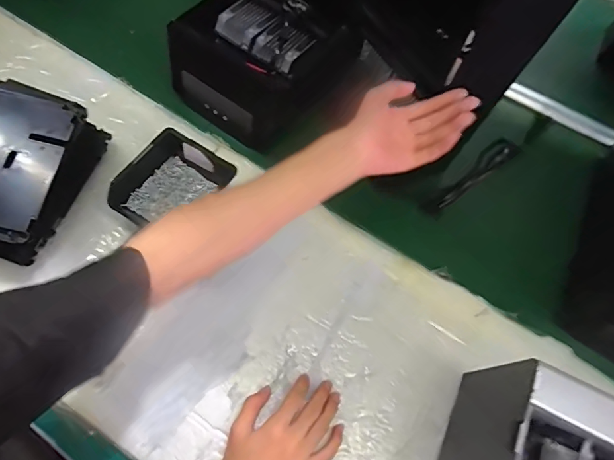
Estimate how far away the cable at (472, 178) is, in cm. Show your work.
Endpoints: (423, 211), (512, 142)
Real span ≈ 16.2 cm
Span in pixels = √((512 − 423)² + (211 − 142)²) = 113 px
Focal length ≈ 420 px
Distance = focal length × real span ÷ span in pixels = 420 × 16.2 ÷ 113 = 60.2 cm
